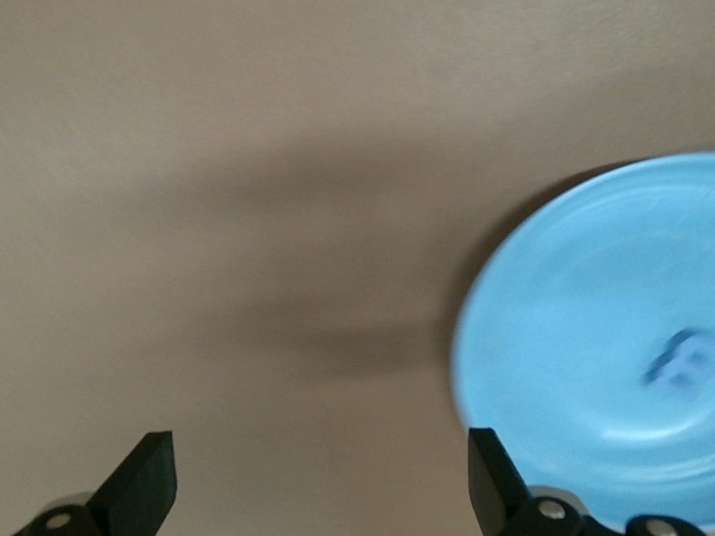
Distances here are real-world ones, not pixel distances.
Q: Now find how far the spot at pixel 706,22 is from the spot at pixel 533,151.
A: About 8.5 cm, straight-line.
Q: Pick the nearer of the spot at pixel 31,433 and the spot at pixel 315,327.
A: The closer one is the spot at pixel 315,327.
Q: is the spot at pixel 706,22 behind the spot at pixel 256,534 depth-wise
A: no
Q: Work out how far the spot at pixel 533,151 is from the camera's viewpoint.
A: About 23.2 cm.
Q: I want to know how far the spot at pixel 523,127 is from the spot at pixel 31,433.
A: I get 35.7 cm.
